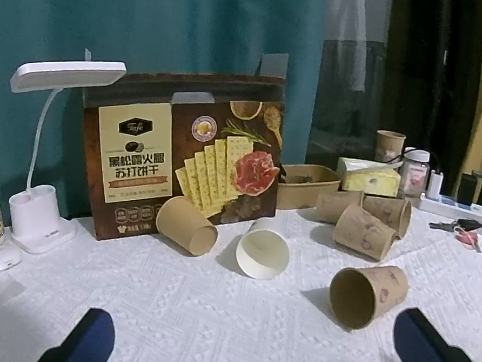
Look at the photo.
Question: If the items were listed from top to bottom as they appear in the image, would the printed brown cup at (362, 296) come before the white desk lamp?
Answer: no

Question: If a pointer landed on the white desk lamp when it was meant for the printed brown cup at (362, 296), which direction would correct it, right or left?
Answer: right

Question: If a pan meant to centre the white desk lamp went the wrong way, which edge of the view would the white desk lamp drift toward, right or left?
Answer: left

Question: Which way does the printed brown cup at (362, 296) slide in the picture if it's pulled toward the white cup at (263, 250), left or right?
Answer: left

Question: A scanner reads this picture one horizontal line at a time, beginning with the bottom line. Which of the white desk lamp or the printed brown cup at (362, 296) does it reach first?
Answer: the printed brown cup

